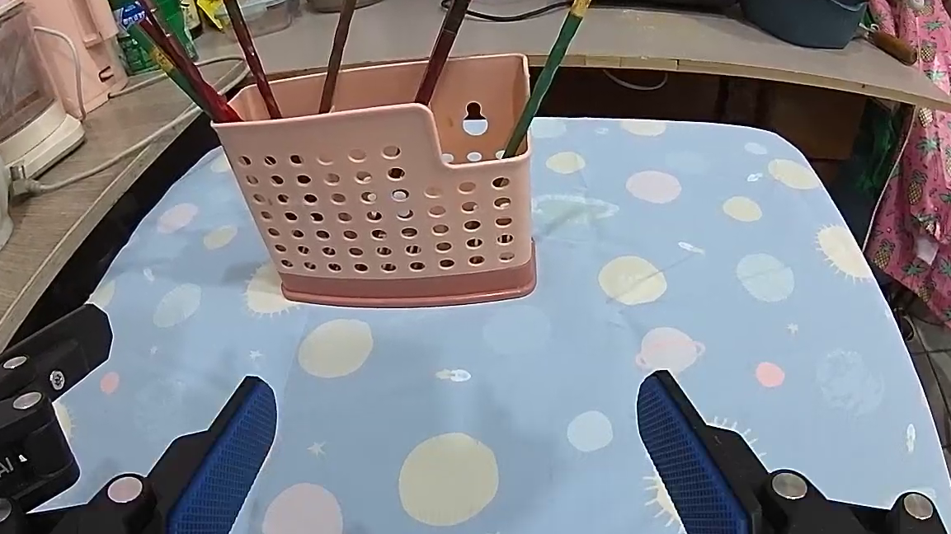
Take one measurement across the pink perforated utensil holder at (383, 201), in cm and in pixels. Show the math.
Real size ≈ 16.1 cm
Edge pixels: (368, 67), (387, 306)
Size in pixels = √((387 - 368)² + (306 - 67)²) = 240 px
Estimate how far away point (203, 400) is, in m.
0.302
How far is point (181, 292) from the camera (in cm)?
38.4
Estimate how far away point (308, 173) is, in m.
0.286
